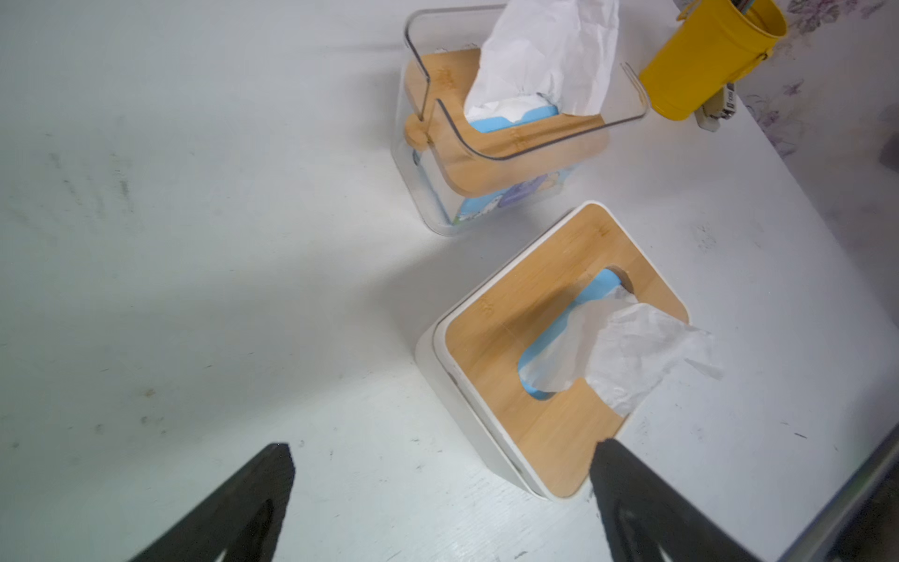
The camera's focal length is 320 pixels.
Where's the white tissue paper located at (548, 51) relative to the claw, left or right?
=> right
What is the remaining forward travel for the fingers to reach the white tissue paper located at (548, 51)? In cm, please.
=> 23.7
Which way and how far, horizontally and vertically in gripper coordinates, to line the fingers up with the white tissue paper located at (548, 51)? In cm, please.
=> 8.3 to the right, 12.5 up
